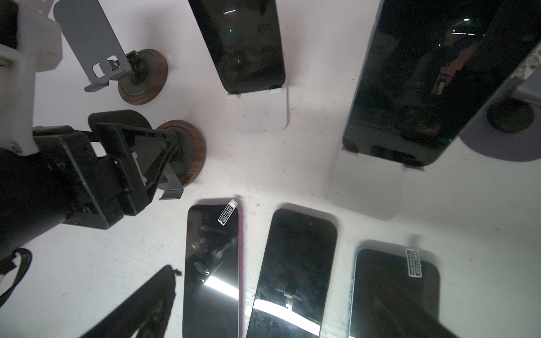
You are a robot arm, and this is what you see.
In the wrist camera image, what side-to-side and up-down translation aligns the tool tip with the wood-based stand at (190, 140)?
Slide 0.11 meters to the left and 0.00 meters up.
What's the remaining forward stroke to the wood-based stand at (190, 140)?
Approximately 0.18 meters.
